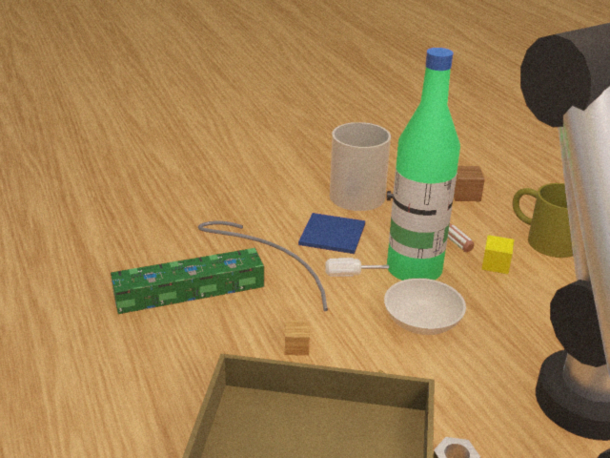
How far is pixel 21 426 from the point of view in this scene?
795 mm

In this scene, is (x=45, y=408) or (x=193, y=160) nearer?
(x=45, y=408)

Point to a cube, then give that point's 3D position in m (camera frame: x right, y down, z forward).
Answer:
(469, 184), at (0.251, -0.068, 1.184)

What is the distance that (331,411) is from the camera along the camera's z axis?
2.684 feet

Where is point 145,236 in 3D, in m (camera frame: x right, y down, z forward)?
(-0.227, 0.010, 1.100)

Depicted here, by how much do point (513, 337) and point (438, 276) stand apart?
13.9cm

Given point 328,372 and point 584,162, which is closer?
point 584,162

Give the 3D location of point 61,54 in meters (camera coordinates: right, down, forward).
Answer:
(-0.535, -0.382, 1.704)

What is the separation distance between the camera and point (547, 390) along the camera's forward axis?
2.658ft

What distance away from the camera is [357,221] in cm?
113.2

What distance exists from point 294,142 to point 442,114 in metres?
0.485

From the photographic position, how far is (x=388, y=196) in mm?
1188

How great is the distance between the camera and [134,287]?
0.940 metres

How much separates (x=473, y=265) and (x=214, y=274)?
1.157ft

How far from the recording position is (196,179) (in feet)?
4.073

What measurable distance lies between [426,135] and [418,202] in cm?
8.8

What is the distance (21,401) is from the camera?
82.6cm

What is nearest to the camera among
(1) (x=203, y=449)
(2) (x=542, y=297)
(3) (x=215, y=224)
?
(1) (x=203, y=449)
